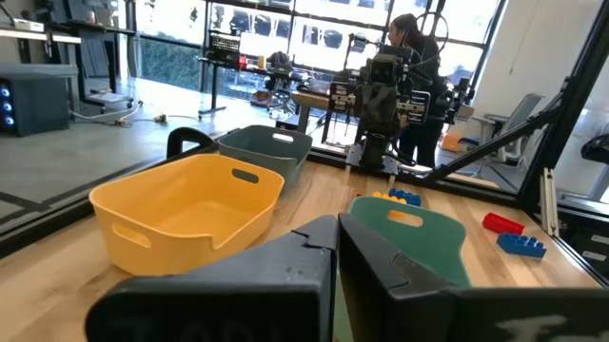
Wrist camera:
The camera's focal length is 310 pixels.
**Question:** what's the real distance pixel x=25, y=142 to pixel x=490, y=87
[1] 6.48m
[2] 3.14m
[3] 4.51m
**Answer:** [3] 4.51m

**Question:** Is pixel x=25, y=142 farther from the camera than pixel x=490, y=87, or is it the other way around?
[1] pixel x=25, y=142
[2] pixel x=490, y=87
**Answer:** [2] pixel x=490, y=87

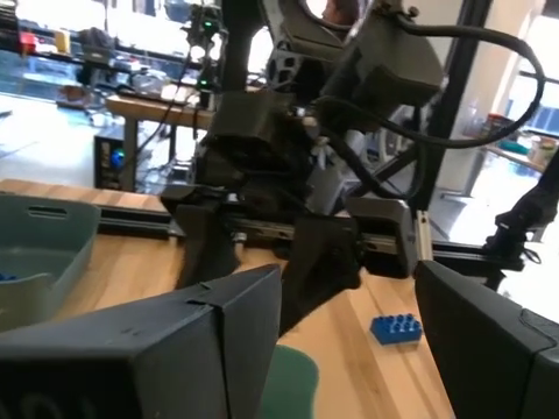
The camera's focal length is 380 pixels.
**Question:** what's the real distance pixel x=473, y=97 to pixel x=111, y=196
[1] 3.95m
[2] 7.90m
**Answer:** [1] 3.95m

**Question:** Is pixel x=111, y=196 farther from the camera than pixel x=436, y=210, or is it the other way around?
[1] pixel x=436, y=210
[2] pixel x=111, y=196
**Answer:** [1] pixel x=436, y=210

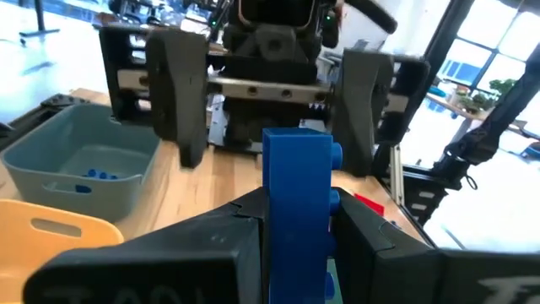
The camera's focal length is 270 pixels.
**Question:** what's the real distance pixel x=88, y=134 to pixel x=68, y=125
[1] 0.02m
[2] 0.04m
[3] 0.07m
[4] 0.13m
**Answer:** [2] 0.04m

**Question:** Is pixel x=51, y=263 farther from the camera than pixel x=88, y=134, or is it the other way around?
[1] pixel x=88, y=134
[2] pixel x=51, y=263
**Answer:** [1] pixel x=88, y=134

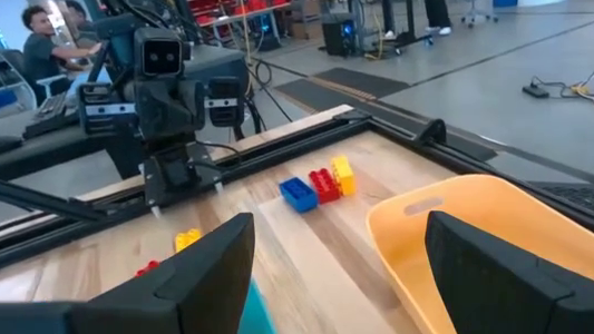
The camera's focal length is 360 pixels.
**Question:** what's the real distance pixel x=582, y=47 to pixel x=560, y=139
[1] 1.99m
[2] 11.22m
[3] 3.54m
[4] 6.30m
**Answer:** [1] 1.99m

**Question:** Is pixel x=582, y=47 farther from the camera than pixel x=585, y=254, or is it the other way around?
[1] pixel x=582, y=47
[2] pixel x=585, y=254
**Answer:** [1] pixel x=582, y=47

